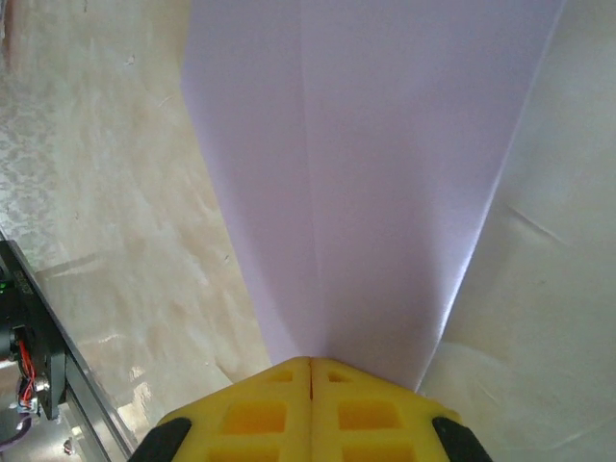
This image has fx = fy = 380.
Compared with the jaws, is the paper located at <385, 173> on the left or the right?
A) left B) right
B
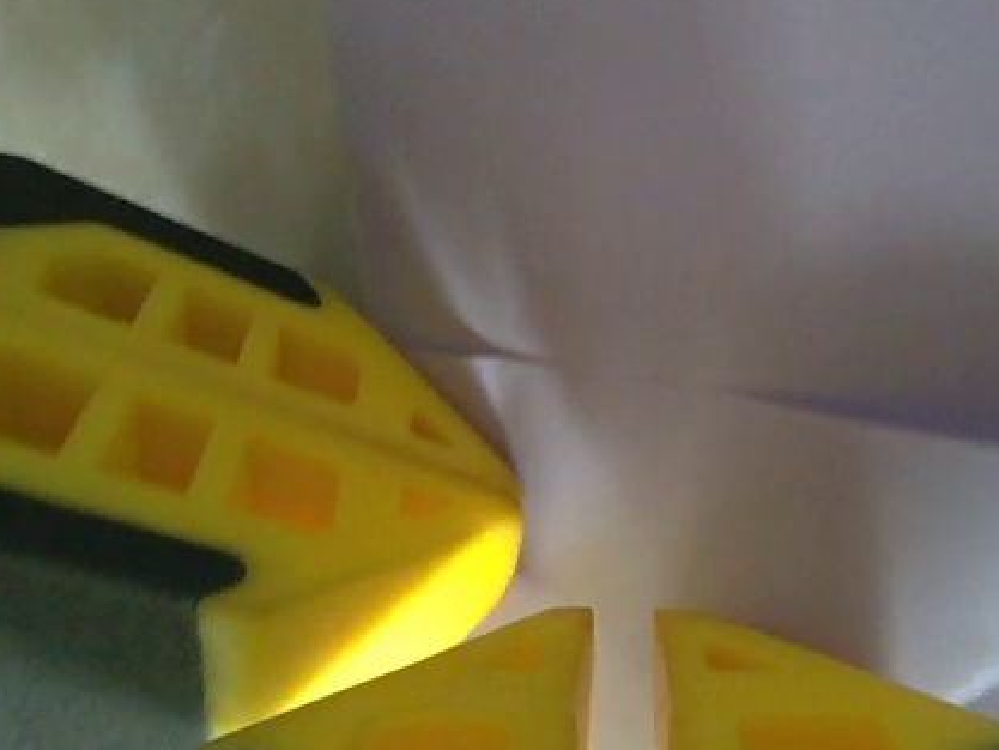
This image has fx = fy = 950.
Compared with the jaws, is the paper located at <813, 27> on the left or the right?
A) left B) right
B
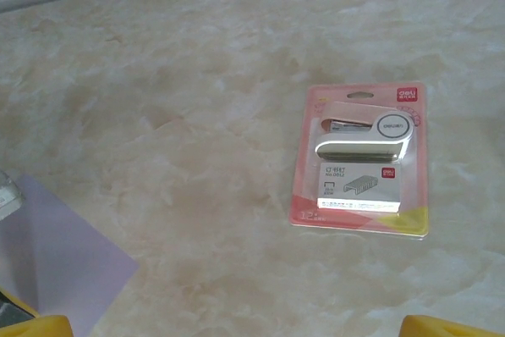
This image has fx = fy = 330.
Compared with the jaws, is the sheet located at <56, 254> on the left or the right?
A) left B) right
A
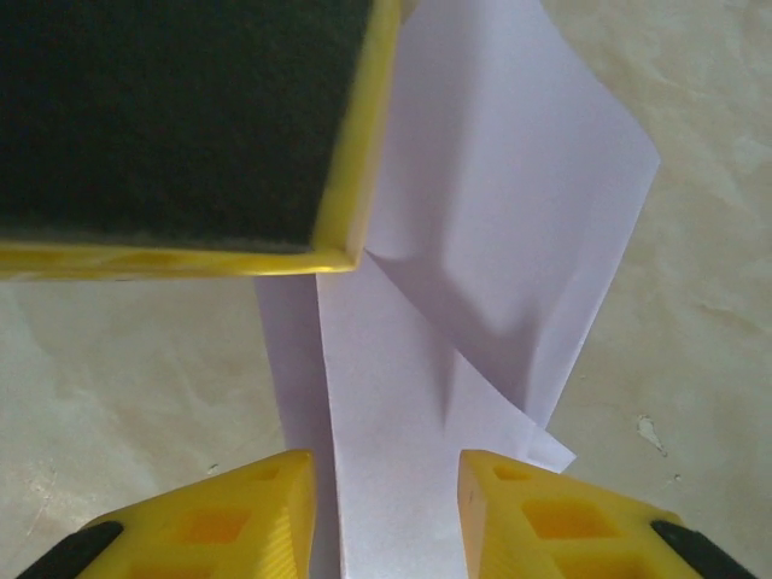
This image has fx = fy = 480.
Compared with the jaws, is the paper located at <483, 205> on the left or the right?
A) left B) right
B
